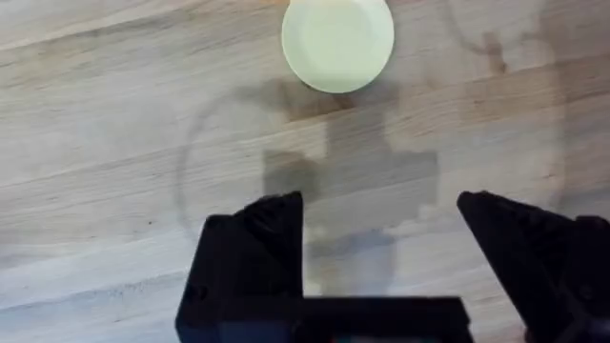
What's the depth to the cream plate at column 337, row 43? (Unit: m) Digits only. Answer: 0.36
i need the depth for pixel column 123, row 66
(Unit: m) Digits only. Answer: 0.37
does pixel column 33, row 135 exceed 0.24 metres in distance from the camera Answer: Yes
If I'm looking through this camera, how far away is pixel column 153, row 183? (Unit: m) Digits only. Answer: 0.38
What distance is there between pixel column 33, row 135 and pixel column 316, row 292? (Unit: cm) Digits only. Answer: 36
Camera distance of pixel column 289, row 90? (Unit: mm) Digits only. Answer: 370
